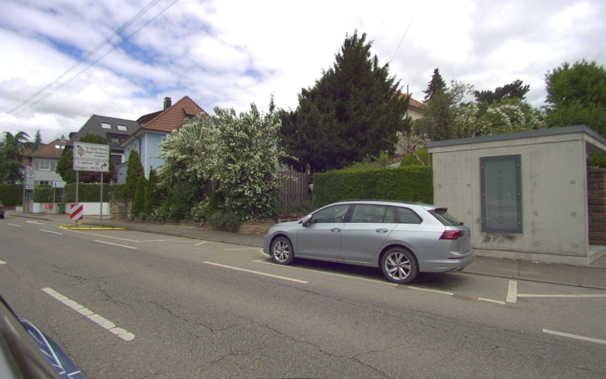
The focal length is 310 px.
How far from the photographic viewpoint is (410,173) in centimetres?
900

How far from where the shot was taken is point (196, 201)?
1575 cm

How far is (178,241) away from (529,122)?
24.8 metres

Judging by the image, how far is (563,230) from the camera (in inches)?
277

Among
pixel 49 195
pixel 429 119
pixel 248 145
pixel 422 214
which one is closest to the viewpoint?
pixel 422 214

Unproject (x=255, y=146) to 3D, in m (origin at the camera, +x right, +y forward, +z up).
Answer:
(-1.76, 13.09, 1.71)

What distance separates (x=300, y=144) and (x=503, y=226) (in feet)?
32.5

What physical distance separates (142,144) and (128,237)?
20511 mm

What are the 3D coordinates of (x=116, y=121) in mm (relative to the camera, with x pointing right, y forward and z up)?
(-26189, 45432, 9364)

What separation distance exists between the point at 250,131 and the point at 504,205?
30.5ft

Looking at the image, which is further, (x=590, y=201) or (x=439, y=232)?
(x=590, y=201)

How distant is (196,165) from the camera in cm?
1578

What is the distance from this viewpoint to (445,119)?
1710 cm

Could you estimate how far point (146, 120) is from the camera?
33211mm

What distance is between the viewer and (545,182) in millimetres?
7250

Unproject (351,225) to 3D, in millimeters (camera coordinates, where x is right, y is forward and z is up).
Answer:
(1035, 6158, -708)

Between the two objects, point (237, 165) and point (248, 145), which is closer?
point (237, 165)

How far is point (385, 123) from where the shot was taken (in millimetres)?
14735

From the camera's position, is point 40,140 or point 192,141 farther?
point 40,140

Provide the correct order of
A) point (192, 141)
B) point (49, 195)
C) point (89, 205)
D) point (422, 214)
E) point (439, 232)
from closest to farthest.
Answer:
point (439, 232)
point (422, 214)
point (192, 141)
point (89, 205)
point (49, 195)

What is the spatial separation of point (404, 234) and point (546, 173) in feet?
14.4

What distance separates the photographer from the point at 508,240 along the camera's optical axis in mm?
7624

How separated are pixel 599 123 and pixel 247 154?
12.1 meters
